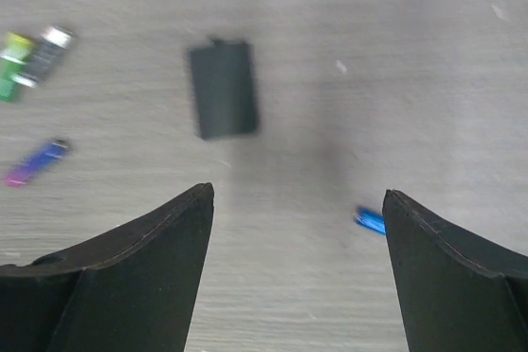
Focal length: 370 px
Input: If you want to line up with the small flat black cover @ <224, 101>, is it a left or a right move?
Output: Left
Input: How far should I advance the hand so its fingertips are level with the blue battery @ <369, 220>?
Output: 3 centimeters
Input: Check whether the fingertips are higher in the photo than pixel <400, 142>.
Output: No
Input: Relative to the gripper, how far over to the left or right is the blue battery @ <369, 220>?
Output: Right by 4 centimeters
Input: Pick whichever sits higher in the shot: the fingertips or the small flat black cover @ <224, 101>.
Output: The small flat black cover @ <224, 101>
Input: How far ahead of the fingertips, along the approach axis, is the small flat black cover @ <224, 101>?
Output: 8 centimeters
